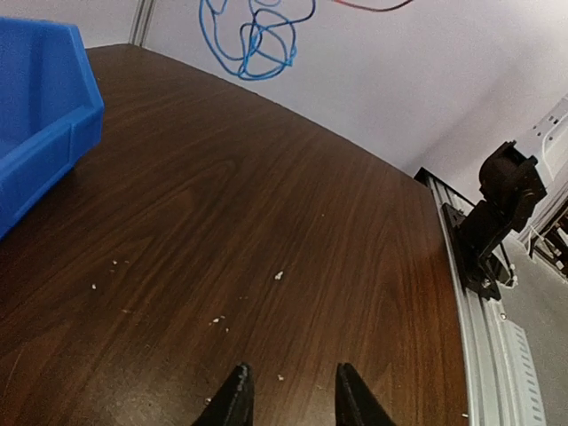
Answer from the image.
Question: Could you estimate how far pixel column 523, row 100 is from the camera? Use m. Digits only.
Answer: 0.420

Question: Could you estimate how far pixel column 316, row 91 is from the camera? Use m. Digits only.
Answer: 0.537

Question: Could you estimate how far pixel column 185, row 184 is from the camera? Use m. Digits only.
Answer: 0.244

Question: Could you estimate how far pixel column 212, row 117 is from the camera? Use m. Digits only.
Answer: 0.362

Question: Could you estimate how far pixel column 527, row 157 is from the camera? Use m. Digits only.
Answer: 0.277

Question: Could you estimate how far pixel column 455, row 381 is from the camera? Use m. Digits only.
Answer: 0.193

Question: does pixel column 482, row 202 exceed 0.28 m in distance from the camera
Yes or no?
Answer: yes

